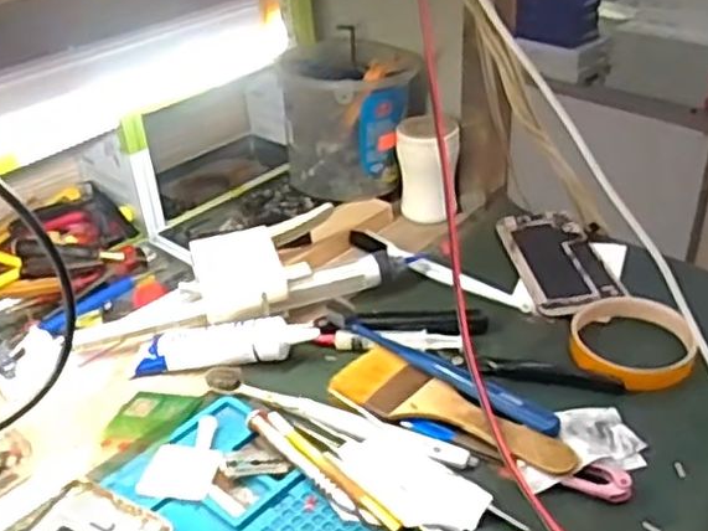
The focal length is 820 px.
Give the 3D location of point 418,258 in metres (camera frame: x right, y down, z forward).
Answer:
(0.052, -0.005, 0.657)

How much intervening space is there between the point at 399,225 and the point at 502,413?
0.27m

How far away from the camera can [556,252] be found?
26.66 inches

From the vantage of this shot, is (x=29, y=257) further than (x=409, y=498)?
Yes

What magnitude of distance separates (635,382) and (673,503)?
90 mm

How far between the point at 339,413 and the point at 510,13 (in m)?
0.35

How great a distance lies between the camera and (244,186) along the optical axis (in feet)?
2.62

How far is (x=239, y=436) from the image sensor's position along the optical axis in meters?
0.51

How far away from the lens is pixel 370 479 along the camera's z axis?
46.9cm

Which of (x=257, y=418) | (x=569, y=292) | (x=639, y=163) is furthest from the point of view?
(x=639, y=163)

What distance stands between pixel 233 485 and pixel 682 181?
1.01 meters

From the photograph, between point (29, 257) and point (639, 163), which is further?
point (639, 163)

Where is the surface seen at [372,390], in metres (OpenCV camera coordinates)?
(0.012, 0.081, 0.535)

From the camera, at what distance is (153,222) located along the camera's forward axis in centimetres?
71.7

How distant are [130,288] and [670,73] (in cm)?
89.1

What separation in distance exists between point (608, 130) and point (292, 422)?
994 millimetres

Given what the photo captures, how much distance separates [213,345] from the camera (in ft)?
1.88

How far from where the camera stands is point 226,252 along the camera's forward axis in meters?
0.61

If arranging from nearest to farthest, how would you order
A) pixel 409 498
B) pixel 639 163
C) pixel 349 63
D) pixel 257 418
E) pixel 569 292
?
pixel 409 498, pixel 257 418, pixel 569 292, pixel 349 63, pixel 639 163

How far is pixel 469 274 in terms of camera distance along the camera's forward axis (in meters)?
0.65

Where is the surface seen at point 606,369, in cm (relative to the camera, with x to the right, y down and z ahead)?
(16.8, 6.9, 54.5)

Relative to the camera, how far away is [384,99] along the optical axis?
69.1cm

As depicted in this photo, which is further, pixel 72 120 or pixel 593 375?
pixel 72 120
